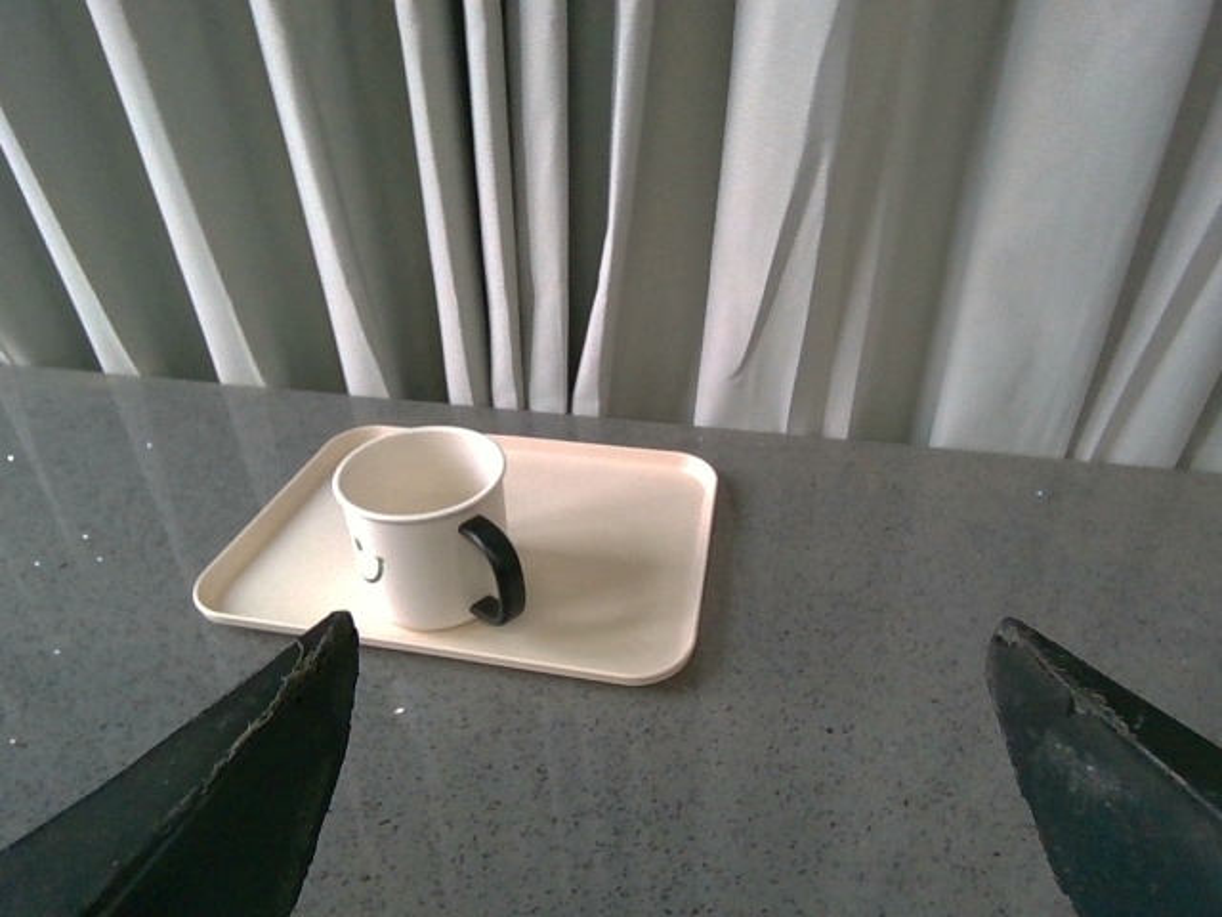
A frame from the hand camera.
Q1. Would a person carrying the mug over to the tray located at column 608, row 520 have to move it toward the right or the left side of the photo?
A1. right

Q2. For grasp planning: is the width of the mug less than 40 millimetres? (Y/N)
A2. N

